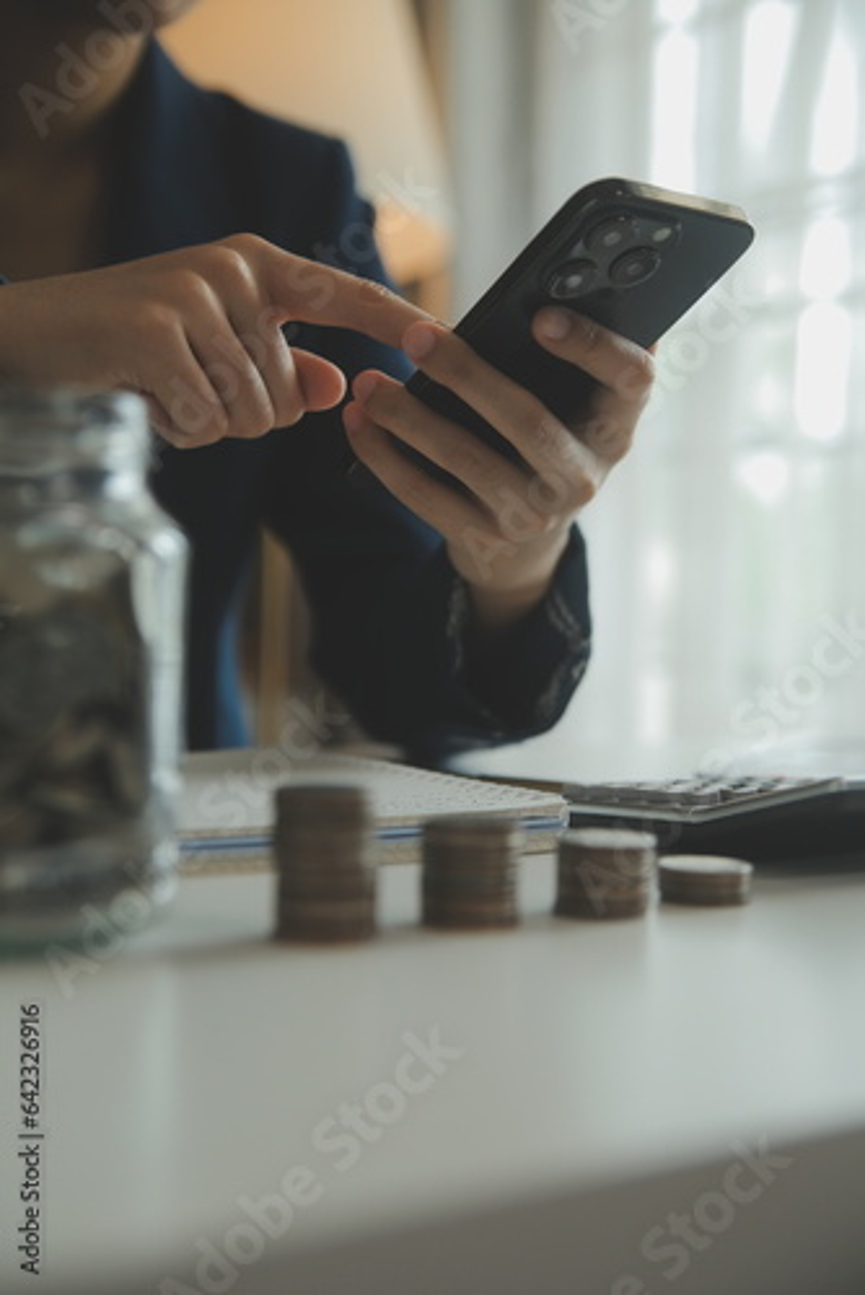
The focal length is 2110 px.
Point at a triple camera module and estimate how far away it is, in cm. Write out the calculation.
Pixel: (612, 255)
Edge pixels: (547, 288), (677, 224)
Apparent size = √((677 − 547)² + (288 − 224)²) = 145 px
Physical size ≈ 4.7 cm
Distance = focal length × physical size / apparent size = 2110 × 4.7 / 145 = 68.4 cm
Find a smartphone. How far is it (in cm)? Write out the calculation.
Pixel: (594, 281)
Edge pixels: (413, 454), (723, 203)
Apparent size = √((723 − 413)² + (454 − 203)²) = 399 px
Physical size ≈ 13.3 cm
Distance = focal length × physical size / apparent size = 2110 × 13.3 / 399 = 70.3 cm
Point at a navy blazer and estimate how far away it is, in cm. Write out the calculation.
Pixel: (312, 462)
Edge pixels: (151, 47), (436, 752)
Apparent size = √((436 − 151)² + (752 − 47)²) = 760 px
Physical size ≈ 37.6 cm
Distance = focal length × physical size / apparent size = 2110 × 37.6 / 760 = 104.4 cm
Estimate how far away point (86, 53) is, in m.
0.980
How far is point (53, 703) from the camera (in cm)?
50.1
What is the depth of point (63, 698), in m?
0.504
